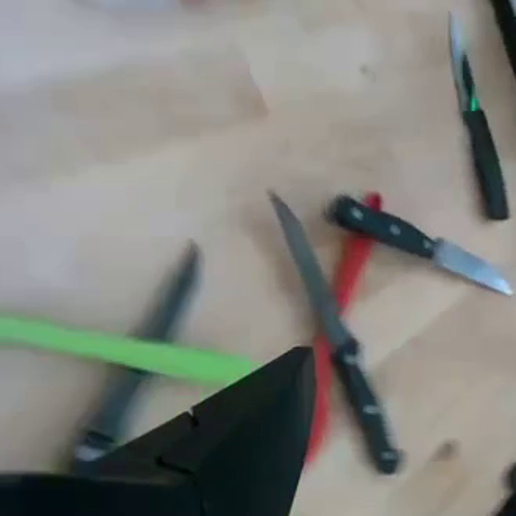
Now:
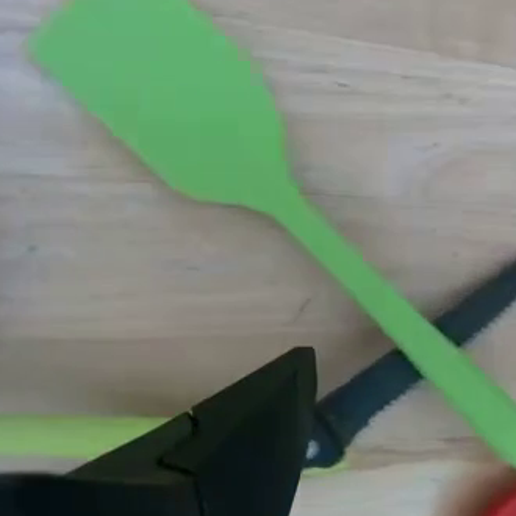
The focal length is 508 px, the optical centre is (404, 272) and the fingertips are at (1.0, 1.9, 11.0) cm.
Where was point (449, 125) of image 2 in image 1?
[72, 221]
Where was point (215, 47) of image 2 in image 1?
out of view
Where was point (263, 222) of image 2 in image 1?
out of view
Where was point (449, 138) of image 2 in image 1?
[77, 230]
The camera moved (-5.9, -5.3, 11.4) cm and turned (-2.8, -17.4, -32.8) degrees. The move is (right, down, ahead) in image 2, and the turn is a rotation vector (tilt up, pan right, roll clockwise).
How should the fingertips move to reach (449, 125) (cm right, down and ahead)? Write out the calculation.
In image 1: (72, 221)
Lens distortion: small
Without the rotation = (72, 221) rotated by (2.8, 17.4, 32.8) degrees = (326, 91)
Shift in x = 326 - 449 = -123 px
Pixels from centre = 326 - 404 = -78 px
Depth = (focal length * move right - pixels from centre * move ahead) / shift = (508 * (-5.9) - (-78) * 11.4) / (-123) = (-2997.2 - (-889.2)) / (-123) = -2108 / (-123) = 17.1 cm
Right of the camera = (x - centre x) * depth / focal length = (449 - 404) * 17.1 / 508 = 1.5 cm
Down from the camera = (y - centre y) * depth / focal length = (125 - 272) * 17.1 / 508 = -4.9 cm
Offset = (right, down, depth) - fingertips = (1.5, -4.9, 17.1) - (1.0, 1.9, 11.0) = (0.5, -6.8, 6.1) cm
Between the fingers? no
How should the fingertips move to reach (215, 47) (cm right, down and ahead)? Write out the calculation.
In image 1: out of view, so can't triangulate
Estimated depth ~ 13.5 cm
Right of the camera = (x - centre x) * depth / focal length = (215 - 404) * 13.5 / 508 = -5.0 cm
Down from the camera = (y - centre y) * depth / focal length = (47 - 272) * 13.5 / 508 = -6.0 cm
Offset = (right, down, depth) - fingertips = (-5.0, -6.0, 13.5) - (1.0, 1.9, 11.0) = (-6.0, -7.9, 2.5) cm
Between the fingers? no
